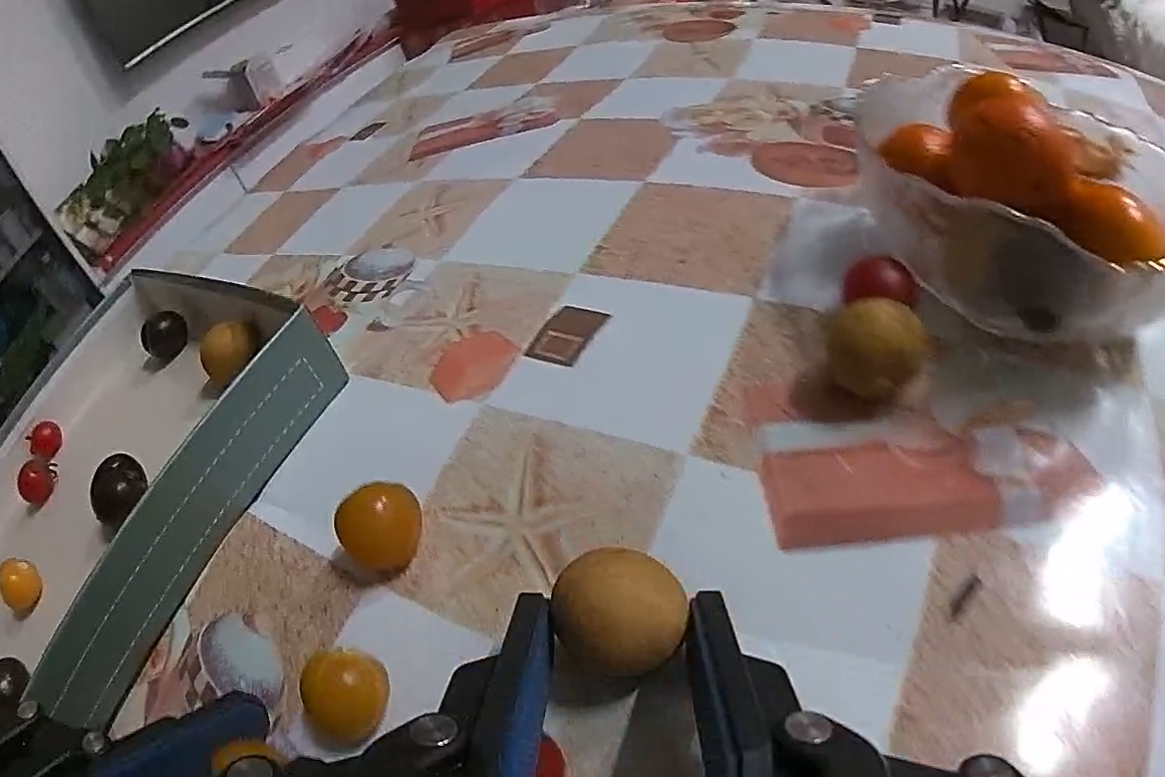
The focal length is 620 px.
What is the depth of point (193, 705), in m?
0.141
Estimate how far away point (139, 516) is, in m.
0.141
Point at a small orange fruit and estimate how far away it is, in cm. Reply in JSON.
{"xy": [918, 151], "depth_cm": 15.2}
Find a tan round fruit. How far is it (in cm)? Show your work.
Pixel: (617, 604)
Edge pixels: (552, 611), (687, 611)
Apparent size = 687 - 552 = 135 px
True size ≈ 2.5 cm
Distance = focal length · true size / apparent size = 620 · 2.5 / 135 = 11.5 cm
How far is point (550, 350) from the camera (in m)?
0.191
